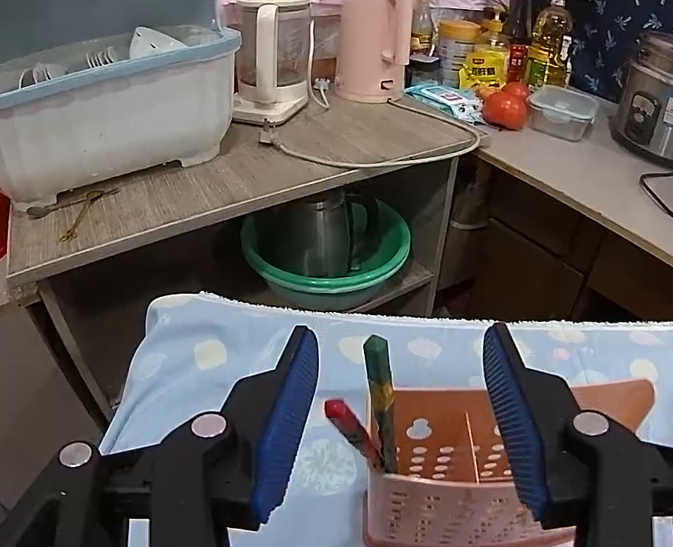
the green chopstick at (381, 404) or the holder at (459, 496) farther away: The holder
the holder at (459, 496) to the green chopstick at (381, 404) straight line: 10 cm
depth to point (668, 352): 42 cm
